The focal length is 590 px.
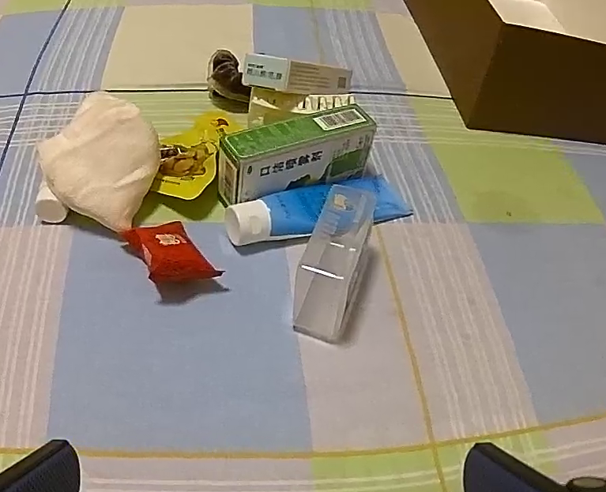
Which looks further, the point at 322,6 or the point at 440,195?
the point at 322,6

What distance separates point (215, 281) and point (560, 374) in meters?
0.239

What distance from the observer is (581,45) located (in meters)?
0.464

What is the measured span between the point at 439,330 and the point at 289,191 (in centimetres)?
14.2

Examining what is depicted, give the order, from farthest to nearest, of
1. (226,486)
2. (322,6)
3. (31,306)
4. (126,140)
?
1. (322,6)
2. (126,140)
3. (31,306)
4. (226,486)

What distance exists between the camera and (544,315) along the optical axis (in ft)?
1.303

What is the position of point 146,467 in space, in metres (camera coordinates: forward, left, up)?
(0.289, 0.083, -0.116)

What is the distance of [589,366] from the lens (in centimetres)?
37.2

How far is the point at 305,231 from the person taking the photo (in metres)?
0.405

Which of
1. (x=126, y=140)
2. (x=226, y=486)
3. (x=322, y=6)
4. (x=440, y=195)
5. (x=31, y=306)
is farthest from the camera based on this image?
(x=322, y=6)

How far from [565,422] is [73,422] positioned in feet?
0.983

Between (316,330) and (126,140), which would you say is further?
(126,140)

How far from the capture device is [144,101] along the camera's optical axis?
0.503m

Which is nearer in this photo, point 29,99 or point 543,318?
point 543,318

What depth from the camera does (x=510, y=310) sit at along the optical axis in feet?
1.298

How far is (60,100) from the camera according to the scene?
492mm

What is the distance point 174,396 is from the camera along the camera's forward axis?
31.9 centimetres

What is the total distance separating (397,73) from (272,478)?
1.415ft

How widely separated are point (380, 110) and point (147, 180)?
9.43 inches

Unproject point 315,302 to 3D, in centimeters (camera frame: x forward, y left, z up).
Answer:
(35.1, -0.8, -3.4)

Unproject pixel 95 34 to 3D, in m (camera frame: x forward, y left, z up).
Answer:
(0.571, 0.216, 0.229)

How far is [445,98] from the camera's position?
568 mm
